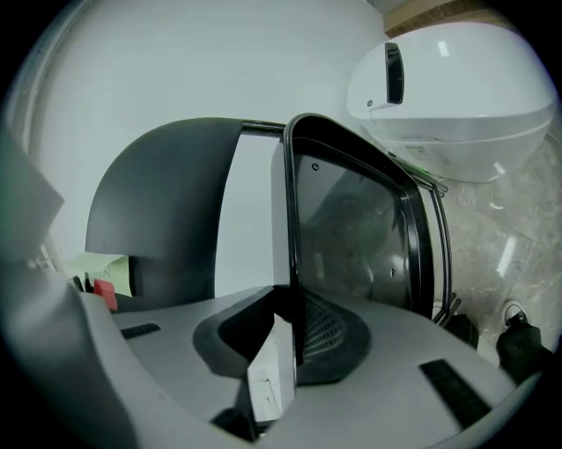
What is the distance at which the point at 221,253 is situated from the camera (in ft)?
1.963

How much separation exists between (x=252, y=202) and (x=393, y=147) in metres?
0.626

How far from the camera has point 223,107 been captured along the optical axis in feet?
1.279

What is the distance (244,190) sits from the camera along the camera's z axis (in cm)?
53.2

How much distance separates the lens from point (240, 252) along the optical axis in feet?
2.060

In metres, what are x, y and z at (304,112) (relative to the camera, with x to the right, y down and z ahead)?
(0.099, -0.479, 0.459)

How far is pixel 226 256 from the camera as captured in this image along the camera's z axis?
0.617 metres

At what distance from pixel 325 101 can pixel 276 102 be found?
0.234 meters

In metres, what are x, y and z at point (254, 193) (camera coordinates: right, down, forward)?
(-0.114, -0.132, 0.546)

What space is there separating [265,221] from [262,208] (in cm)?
6.3

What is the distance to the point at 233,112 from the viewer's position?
1.334 ft

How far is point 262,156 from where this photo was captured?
1.634 feet

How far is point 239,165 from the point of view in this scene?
492 mm

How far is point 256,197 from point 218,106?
40.8 centimetres

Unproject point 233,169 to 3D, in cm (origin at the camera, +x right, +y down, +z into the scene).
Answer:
(-18.9, -22.0, 49.2)

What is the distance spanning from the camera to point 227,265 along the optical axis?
63.7cm
